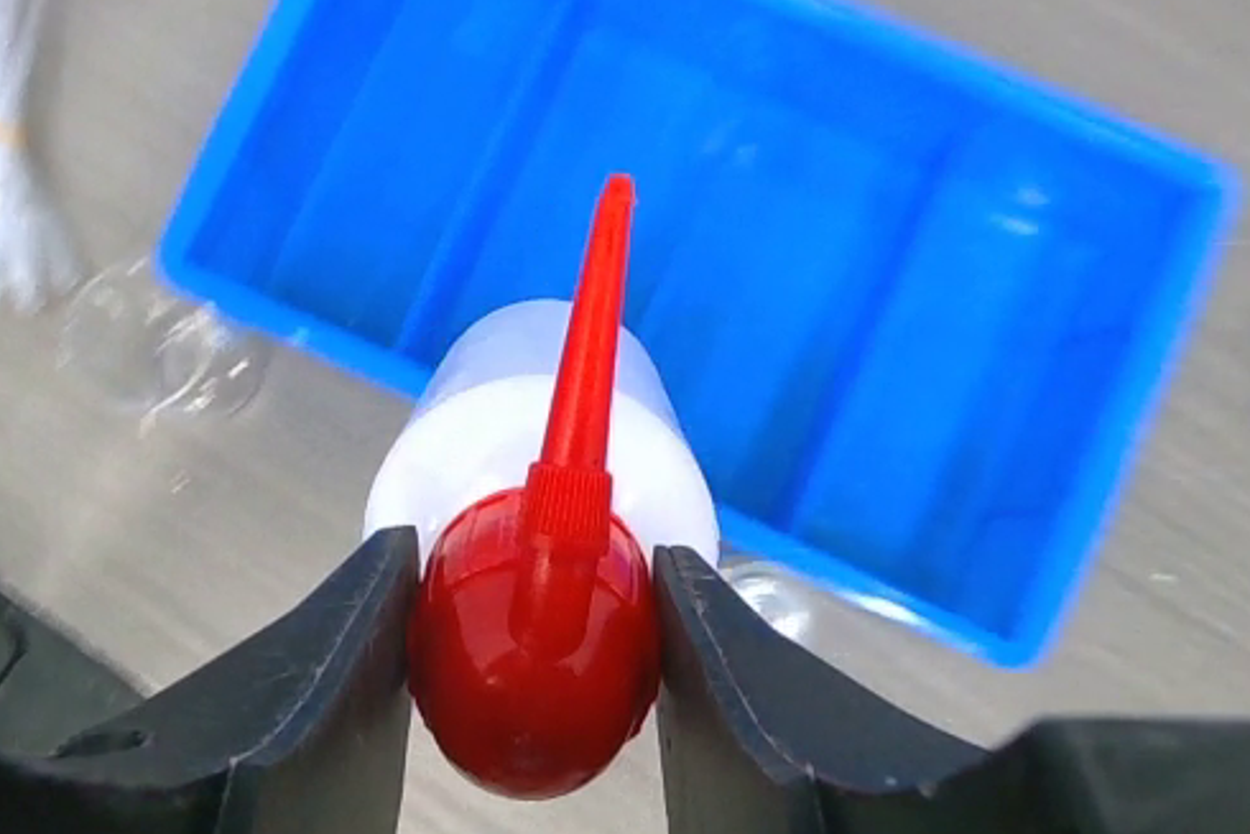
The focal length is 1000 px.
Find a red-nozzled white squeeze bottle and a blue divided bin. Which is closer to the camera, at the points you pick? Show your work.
Red-nozzled white squeeze bottle: pixel (475, 409), depth ≈ 15.3 cm
Blue divided bin: pixel (475, 118), depth ≈ 44.6 cm
Comparison: 15.3 < 44.6
Closer to the camera: red-nozzled white squeeze bottle
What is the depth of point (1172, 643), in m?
0.424
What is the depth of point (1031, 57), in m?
0.444
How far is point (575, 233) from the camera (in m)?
0.439
